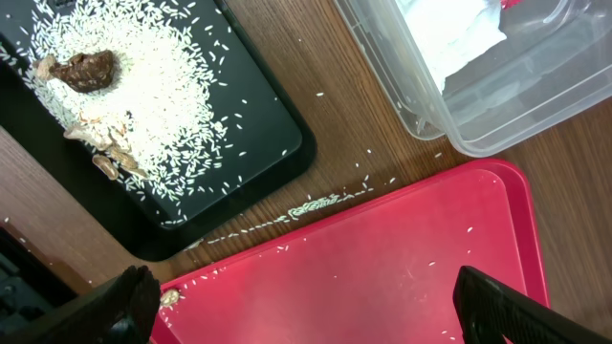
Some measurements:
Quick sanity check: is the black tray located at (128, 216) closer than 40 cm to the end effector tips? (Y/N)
Y
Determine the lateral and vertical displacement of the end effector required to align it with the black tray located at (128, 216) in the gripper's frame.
left: 16.0 cm; down: 8.6 cm
